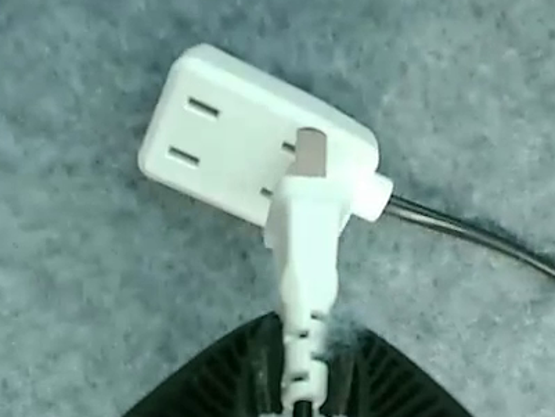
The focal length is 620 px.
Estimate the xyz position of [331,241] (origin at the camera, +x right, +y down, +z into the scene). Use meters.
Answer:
(0.011, 0.007, 0.127)

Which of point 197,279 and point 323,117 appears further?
point 197,279

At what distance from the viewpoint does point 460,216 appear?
6.13 inches

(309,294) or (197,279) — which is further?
(197,279)

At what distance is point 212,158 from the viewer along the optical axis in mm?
140

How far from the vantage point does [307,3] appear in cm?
14.2

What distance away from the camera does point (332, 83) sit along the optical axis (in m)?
0.15

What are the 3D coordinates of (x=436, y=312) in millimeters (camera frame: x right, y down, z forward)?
(43, 29, 167)

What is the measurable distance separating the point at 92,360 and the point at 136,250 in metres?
0.04

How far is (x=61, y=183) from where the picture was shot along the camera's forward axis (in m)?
0.17

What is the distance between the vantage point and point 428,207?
156mm

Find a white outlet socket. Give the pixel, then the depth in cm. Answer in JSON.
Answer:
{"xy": [217, 133], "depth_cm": 13.8}

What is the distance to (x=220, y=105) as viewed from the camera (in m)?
0.14

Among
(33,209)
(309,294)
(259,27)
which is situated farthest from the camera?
(33,209)

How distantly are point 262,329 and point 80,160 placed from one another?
71 mm

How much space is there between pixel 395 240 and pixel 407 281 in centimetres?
1.3

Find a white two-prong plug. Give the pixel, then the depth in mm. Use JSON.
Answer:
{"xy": [306, 227], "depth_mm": 126}

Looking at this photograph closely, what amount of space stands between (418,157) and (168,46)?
65 millimetres

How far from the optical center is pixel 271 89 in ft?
0.45
